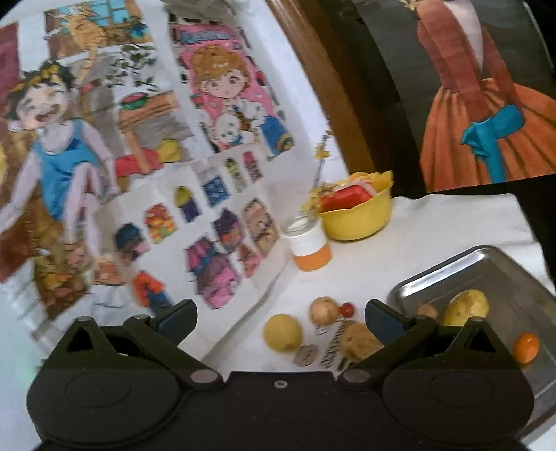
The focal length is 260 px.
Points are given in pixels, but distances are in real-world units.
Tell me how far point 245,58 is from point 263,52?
0.099 metres

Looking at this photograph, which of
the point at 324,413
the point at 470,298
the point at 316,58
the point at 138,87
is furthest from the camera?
the point at 316,58

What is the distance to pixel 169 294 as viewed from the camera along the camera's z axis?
339mm

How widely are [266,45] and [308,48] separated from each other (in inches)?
4.78

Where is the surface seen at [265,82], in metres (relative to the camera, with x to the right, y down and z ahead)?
(-0.037, -0.378, 0.543)

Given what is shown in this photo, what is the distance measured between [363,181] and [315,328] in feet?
0.987

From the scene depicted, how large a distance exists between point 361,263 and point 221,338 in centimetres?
29.1

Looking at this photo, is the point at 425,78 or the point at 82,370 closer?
the point at 82,370

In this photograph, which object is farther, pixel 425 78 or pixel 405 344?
pixel 425 78

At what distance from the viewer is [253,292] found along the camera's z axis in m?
0.444

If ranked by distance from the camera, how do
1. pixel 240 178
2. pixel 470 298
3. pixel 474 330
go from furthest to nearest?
pixel 240 178 → pixel 470 298 → pixel 474 330

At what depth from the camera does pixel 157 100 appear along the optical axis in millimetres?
335

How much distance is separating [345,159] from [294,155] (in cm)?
14.7

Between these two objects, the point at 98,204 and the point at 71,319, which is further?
the point at 98,204

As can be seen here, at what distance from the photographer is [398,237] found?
50.2cm

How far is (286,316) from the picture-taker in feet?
1.186

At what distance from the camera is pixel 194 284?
368mm

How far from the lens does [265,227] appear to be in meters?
0.498

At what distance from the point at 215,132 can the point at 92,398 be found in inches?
18.07

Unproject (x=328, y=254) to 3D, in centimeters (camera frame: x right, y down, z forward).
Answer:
(9.9, 3.1, 52.9)

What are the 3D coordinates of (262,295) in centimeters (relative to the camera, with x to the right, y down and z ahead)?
(-3.2, 10.0, 46.1)

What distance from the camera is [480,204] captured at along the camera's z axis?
1.462 feet

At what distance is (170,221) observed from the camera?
0.341 m
